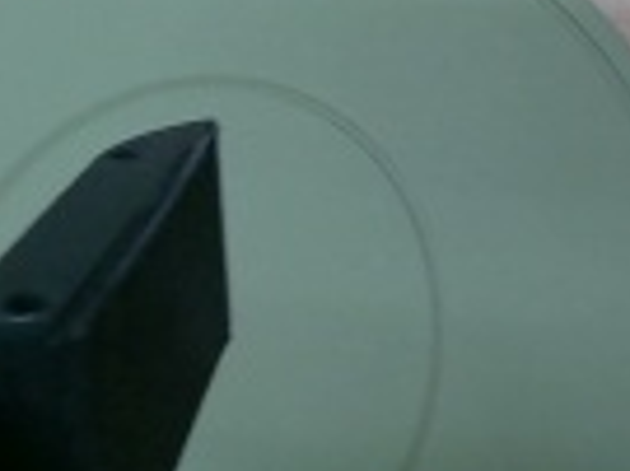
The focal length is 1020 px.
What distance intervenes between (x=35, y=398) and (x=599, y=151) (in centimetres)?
9.4

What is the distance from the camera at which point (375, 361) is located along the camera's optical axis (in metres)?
0.145

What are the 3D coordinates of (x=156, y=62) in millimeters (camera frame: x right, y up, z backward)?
(-26, 29, -171)

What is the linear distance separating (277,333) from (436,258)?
0.083ft

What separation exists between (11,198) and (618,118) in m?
0.098

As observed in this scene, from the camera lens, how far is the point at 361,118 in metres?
0.155

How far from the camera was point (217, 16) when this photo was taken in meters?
0.170

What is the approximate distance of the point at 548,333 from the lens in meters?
0.137

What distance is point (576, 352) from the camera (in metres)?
0.135

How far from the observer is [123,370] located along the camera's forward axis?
3.08 inches

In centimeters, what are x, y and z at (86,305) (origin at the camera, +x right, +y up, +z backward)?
(-1.5, -0.5, -7.4)

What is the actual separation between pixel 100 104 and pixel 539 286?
0.079 meters

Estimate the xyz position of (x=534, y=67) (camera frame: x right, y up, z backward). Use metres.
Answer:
(0.033, 0.025, -0.149)

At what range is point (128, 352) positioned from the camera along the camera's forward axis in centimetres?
7.9

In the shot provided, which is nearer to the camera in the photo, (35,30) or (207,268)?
(207,268)

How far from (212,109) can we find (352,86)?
0.023 meters

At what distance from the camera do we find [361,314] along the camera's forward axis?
14.7 centimetres

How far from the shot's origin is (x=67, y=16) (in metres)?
0.181

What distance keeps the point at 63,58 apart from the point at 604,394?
10.6 cm
